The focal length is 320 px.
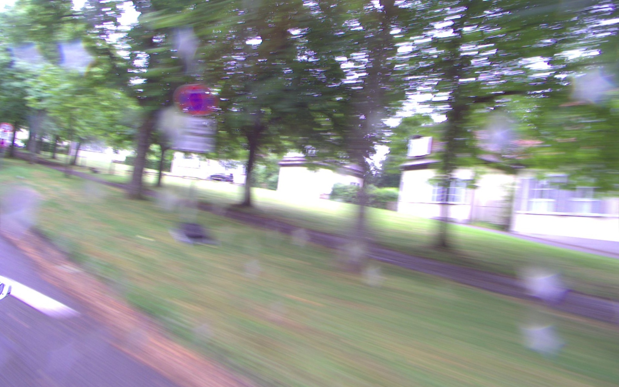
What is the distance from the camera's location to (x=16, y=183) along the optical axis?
44.8ft

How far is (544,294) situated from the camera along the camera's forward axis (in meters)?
5.71

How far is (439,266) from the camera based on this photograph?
707 cm

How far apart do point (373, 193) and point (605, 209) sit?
1388cm

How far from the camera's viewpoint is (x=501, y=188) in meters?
21.7

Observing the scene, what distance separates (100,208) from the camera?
8.71m

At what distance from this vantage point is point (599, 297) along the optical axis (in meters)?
6.09

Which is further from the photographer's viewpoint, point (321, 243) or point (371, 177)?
point (321, 243)

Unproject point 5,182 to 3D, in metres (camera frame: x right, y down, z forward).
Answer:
(-14.19, -0.88, 14.79)

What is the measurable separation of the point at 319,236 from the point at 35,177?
1548 centimetres

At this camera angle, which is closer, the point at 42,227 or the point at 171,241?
the point at 171,241

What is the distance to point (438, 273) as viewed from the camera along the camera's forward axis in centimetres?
642

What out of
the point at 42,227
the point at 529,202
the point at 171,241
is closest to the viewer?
the point at 171,241

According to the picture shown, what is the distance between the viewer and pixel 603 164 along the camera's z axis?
844cm

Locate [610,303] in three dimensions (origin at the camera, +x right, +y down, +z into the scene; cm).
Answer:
(529, 173, 563)

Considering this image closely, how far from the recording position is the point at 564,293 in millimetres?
6005

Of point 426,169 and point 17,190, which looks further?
point 426,169

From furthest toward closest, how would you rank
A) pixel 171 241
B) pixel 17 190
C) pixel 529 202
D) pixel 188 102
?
1. pixel 529 202
2. pixel 17 190
3. pixel 188 102
4. pixel 171 241

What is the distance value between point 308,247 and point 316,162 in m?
10.3

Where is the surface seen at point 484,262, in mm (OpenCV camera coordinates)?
(4341, 1435, 7940)

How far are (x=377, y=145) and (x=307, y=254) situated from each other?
2.36m

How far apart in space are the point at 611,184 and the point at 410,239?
18.1ft

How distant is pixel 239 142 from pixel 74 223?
1227cm
